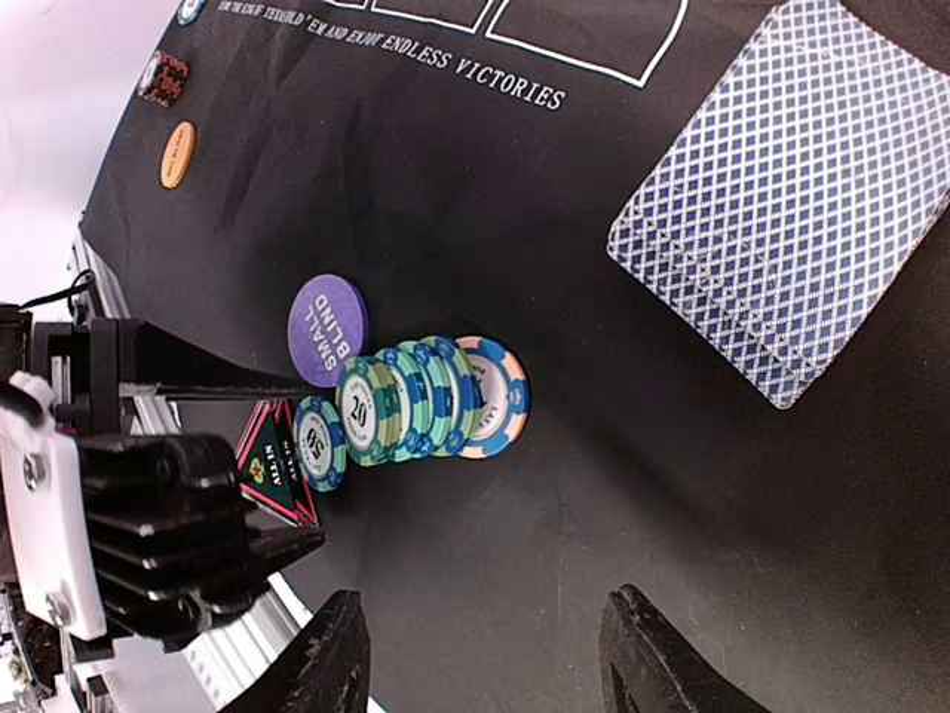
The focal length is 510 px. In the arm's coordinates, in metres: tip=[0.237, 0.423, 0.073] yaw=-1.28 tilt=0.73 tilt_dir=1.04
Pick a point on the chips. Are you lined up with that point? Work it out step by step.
Chips: at (423, 398)
Spot straight below the gripper: (587, 537)
Error right in the image ~ -0.048 m
Error up in the image ~ 0.044 m
Image right, in the arm's axes = (cos(yaw), sin(yaw)) = (cos(-1.28), sin(-1.28)) = (0.287, -0.958)
Image up, in the arm's axes = (-sin(yaw), cos(yaw)) = (0.958, 0.287)
Move = error right * image right + error up * image up = -0.048 * (0.287, -0.958) + 0.044 * (0.958, 0.287) = (0.028, 0.059) m
New position = tip + move = (0.237, 0.423) + (0.028, 0.059) = (0.265, 0.482) m
Length of the move = sqrt(0.028**2 + 0.059**2) = 0.065 m
Lined up (within 0.02 m)? 0.065 >= 0.02, so no
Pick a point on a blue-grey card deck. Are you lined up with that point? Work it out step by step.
Blue-grey card deck: at (787, 201)
Spot straight below the gripper: (587, 537)
Error right in the image ~ 0.061 m
Error up in the image ~ 0.086 m
Image right, in the arm's axes = (cos(yaw), sin(yaw)) = (cos(-1.28), sin(-1.28)) = (0.287, -0.958)
Image up, in the arm's axes = (-sin(yaw), cos(yaw)) = (0.958, 0.287)
Move = error right * image right + error up * image up = 0.061 * (0.287, -0.958) + 0.086 * (0.958, 0.287) = (0.100, -0.034) m
New position = tip + move = (0.237, 0.423) + (0.100, -0.034) = (0.337, 0.389) m
Length of the move = sqrt(0.100**2 + (-0.034)**2) = 0.106 m
Lined up (within 0.02 m)? 0.106 >= 0.02, so no
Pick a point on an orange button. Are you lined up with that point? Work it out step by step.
Orange button: at (177, 153)
Spot straight below the gripper: (587, 537)
Error right in the image ~ -0.274 m
Error up in the image ~ 0.211 m
Image right, in the arm's axes = (cos(yaw), sin(yaw)) = (cos(-1.28), sin(-1.28)) = (0.287, -0.958)
Image up, in the arm's axes = (-sin(yaw), cos(yaw)) = (0.958, 0.287)
Move = error right * image right + error up * image up = -0.274 * (0.287, -0.958) + 0.211 * (0.958, 0.287) = (0.123, 0.323) m
New position = tip + move = (0.237, 0.423) + (0.123, 0.323) = (0.360, 0.746) m
Length of the move = sqrt(0.123**2 + 0.323**2) = 0.346 m
Lined up (within 0.02 m)? 0.346 >= 0.02, so no
